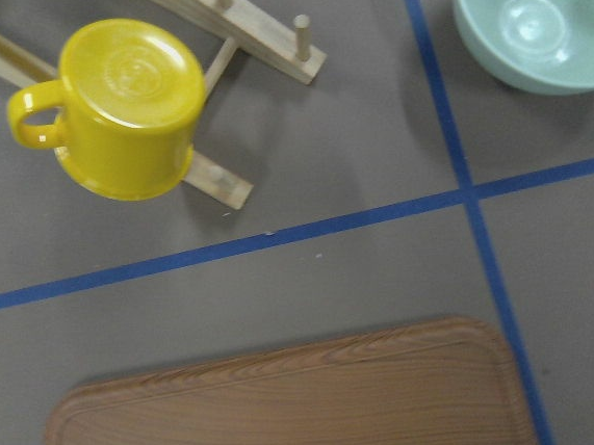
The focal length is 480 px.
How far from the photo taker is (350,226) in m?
0.32

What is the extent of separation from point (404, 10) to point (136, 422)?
32.4cm

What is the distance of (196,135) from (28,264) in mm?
142

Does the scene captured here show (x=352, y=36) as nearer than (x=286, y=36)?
No

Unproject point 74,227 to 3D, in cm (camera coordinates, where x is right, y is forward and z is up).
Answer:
(-15.0, 32.6, -0.3)

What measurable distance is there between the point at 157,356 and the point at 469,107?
10.48 inches

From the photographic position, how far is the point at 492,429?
0.29 meters

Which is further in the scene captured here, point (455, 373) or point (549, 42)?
point (549, 42)

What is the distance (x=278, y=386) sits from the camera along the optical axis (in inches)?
11.70

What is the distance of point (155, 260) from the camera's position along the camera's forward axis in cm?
32.2

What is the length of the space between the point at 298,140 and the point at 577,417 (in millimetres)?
254

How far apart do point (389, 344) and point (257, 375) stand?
0.08 meters

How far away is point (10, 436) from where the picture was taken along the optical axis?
310 millimetres

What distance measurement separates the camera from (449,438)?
0.956 feet

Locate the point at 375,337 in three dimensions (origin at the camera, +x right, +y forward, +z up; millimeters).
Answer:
(49, 303, -72)

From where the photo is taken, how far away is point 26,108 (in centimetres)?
22.3

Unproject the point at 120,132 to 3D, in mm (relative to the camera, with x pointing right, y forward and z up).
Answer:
(-79, 216, 40)

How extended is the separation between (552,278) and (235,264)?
208mm

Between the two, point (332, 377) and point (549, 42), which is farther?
point (549, 42)

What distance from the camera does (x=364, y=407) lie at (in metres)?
0.29

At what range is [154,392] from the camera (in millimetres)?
299
